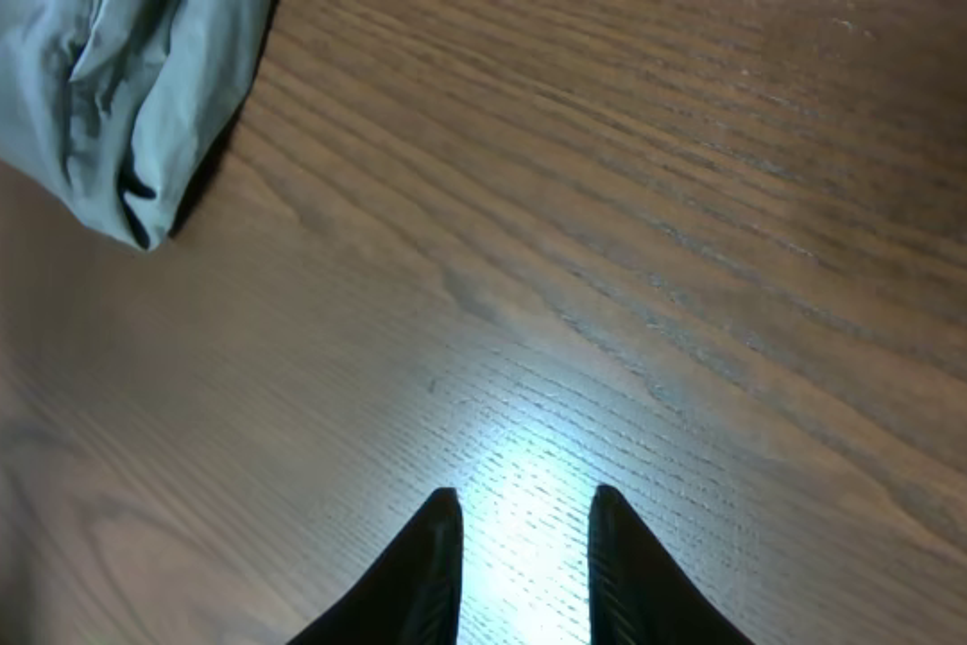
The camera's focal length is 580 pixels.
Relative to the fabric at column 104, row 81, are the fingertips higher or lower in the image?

lower

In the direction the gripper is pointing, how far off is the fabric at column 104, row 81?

24.4 cm

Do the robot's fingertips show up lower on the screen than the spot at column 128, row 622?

no

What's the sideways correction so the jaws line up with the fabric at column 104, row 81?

21.7 cm left

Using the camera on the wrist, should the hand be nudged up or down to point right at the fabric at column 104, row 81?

up

